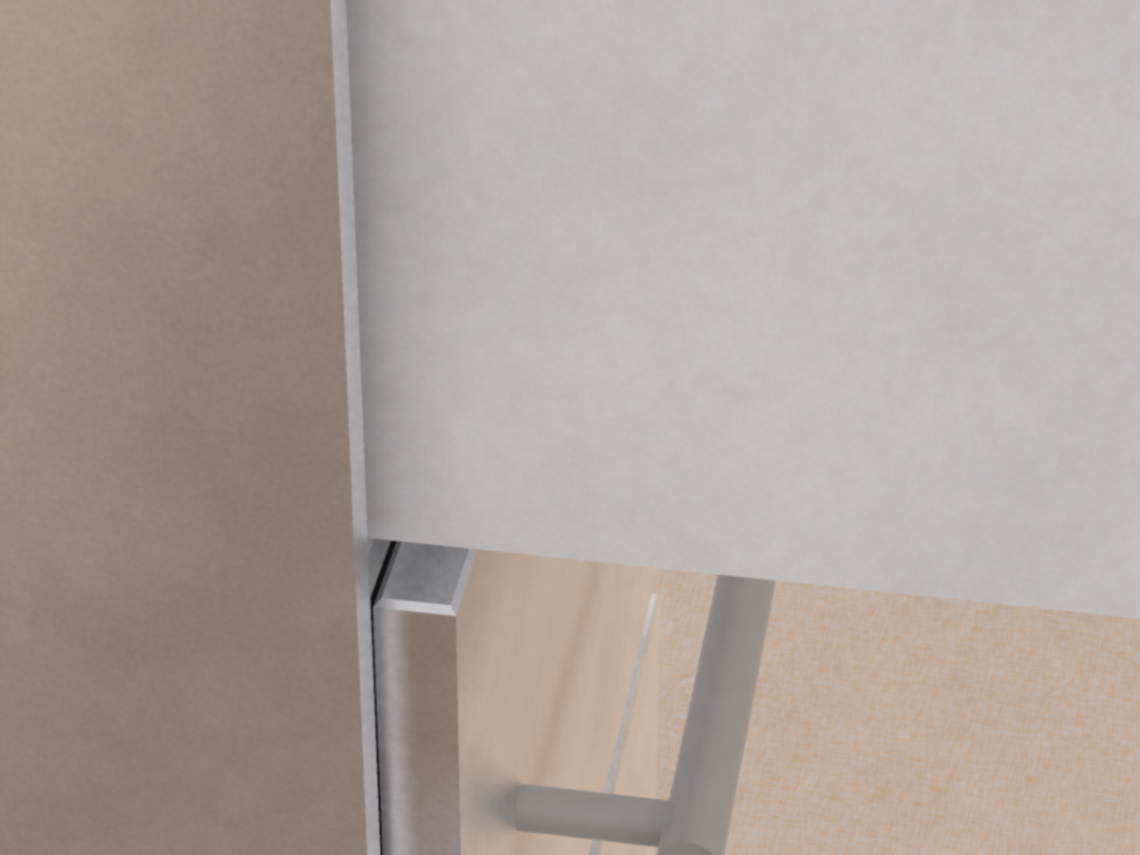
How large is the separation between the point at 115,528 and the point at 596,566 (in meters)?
0.182

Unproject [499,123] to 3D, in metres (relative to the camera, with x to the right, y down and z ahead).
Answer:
(-0.009, -0.039, 0.399)

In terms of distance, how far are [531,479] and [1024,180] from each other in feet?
0.271

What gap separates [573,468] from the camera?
42.8cm

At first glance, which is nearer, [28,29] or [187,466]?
[28,29]

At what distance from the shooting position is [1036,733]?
227.1 centimetres

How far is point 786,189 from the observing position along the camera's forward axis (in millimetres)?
398

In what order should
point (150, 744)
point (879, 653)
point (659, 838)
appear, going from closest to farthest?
point (150, 744), point (659, 838), point (879, 653)

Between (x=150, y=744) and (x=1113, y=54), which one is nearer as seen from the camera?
(x=1113, y=54)

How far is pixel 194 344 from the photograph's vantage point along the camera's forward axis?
1.345ft

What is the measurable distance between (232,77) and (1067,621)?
6.717ft

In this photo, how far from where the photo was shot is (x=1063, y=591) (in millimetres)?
426

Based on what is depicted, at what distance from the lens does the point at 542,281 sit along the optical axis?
1.351ft

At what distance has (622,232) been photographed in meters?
0.405

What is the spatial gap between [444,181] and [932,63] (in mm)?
66

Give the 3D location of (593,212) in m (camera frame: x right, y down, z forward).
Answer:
(0.003, -0.028, 0.404)

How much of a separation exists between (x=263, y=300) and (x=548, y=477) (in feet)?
0.164

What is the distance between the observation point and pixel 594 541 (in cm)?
43.4

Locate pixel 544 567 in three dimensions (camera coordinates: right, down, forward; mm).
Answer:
(-4, 24, 528)

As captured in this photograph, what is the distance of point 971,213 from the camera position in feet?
1.297

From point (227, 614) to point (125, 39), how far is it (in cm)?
8.9

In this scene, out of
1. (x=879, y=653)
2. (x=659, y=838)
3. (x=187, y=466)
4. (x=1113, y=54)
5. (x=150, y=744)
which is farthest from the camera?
(x=879, y=653)
